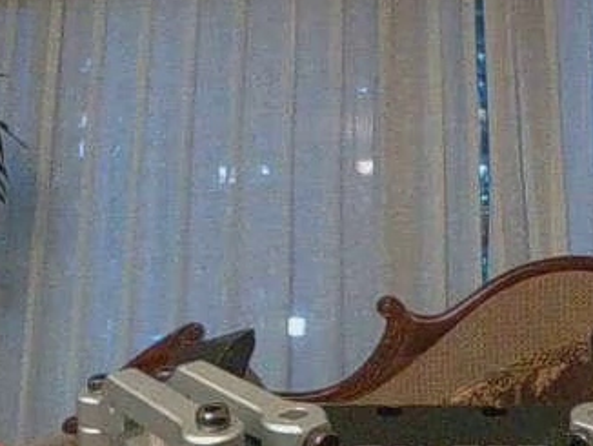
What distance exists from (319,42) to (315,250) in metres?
0.81

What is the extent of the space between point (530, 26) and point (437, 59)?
38.8cm

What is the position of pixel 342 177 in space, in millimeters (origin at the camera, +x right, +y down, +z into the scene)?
(179, -175, 2699)

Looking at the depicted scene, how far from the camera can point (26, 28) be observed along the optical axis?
3.00 metres

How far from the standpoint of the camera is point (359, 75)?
2.71m

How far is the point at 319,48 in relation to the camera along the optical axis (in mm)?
2753

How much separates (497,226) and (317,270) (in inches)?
27.12

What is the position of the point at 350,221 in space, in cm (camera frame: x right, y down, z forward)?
(20.5, -1.0, 268.1)

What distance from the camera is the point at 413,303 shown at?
258.8 cm

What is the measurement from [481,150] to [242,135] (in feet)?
3.00

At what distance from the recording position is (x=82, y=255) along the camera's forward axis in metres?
2.86

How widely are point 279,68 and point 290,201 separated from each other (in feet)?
1.72

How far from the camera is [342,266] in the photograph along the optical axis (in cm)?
267.4

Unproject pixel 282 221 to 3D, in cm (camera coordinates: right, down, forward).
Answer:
(-4.6, -1.1, 273.5)

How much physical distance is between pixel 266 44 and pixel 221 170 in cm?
52.4

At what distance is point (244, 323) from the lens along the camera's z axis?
8.710 ft

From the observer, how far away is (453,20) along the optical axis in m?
2.66

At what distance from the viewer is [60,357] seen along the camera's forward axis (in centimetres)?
283.2
